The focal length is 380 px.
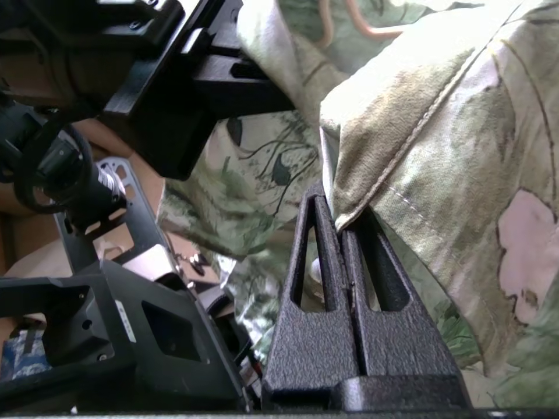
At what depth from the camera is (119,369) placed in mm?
293

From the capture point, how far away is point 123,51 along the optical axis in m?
0.16

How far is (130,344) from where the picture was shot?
0.32 metres

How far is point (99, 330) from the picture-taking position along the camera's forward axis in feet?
0.99

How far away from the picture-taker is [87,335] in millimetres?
299

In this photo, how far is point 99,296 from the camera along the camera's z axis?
32.3 centimetres

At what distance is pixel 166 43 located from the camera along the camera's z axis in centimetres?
15.7

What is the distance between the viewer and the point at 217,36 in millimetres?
163
